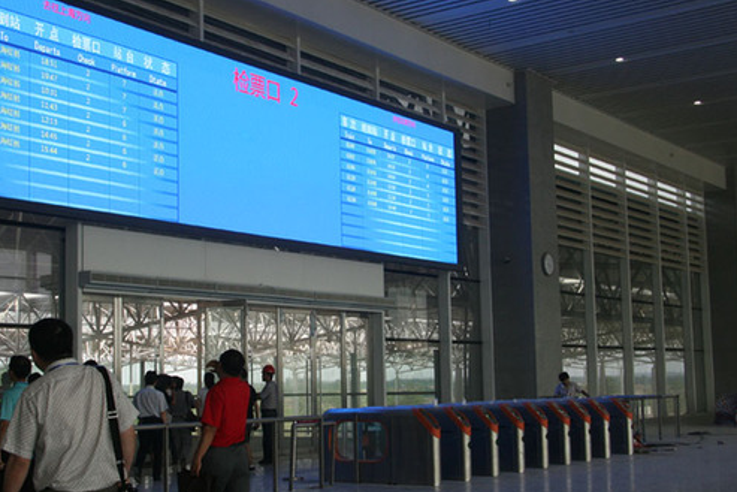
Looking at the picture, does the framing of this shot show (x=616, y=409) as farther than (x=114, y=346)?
Yes

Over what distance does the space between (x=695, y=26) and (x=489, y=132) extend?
13.1 ft

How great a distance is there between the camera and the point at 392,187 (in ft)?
50.7

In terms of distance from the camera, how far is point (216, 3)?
13.5 metres

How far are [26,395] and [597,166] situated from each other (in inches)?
770

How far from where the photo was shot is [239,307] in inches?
541

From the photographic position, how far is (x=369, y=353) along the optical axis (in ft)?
53.9

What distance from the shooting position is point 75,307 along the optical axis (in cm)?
1138

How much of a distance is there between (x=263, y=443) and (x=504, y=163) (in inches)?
285

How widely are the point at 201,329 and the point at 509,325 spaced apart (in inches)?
273

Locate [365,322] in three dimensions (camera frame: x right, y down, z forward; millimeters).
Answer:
(-47, 1183, 16418)

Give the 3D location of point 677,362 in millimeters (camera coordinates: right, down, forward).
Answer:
(7733, 2916, 26623)

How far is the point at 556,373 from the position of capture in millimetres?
18850

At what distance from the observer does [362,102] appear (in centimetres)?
1508

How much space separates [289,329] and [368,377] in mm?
1954

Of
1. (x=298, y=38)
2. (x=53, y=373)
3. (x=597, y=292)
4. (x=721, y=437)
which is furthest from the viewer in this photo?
(x=597, y=292)

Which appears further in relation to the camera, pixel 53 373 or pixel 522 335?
pixel 522 335

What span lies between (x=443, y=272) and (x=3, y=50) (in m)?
9.44

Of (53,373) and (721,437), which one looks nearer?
(53,373)

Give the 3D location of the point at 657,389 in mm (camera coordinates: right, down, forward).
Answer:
(6784, 3377, 25035)

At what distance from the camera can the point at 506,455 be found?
495 inches

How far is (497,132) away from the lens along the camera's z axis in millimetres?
18947

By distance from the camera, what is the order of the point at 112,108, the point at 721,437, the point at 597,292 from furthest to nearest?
the point at 597,292, the point at 721,437, the point at 112,108
